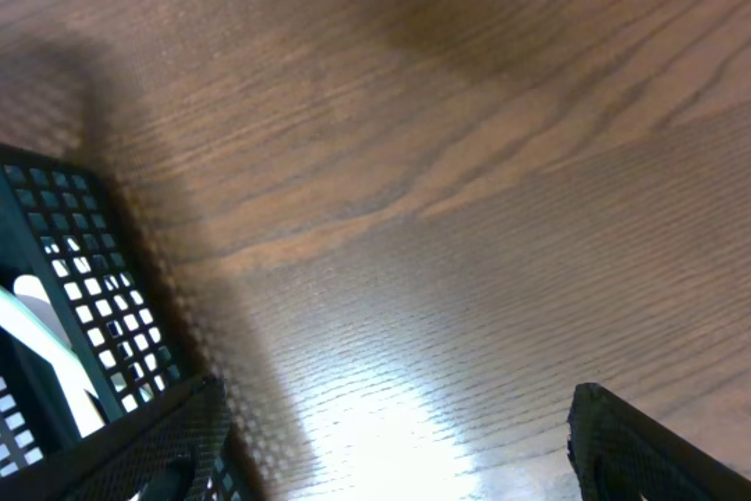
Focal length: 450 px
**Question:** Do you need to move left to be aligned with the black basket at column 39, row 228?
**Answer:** yes

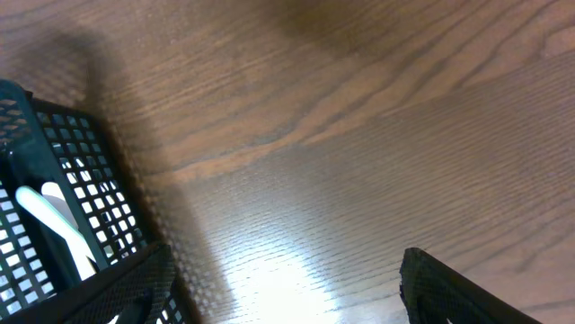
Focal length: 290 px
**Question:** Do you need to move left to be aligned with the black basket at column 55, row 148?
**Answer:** yes

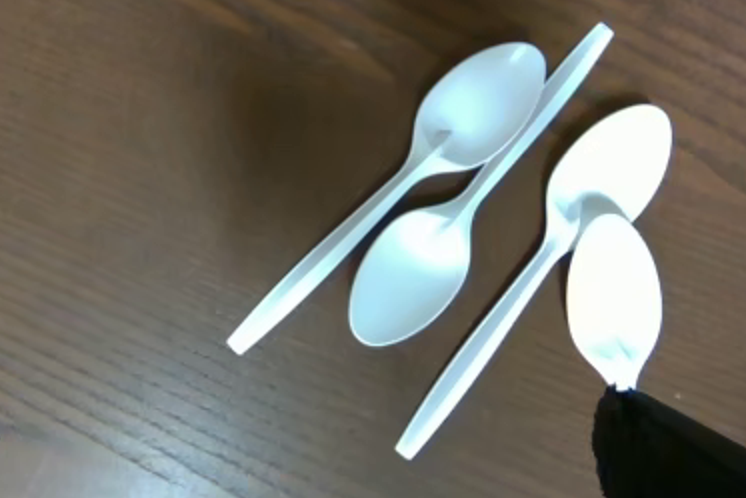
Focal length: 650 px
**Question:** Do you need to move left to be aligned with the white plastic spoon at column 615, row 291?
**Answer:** no

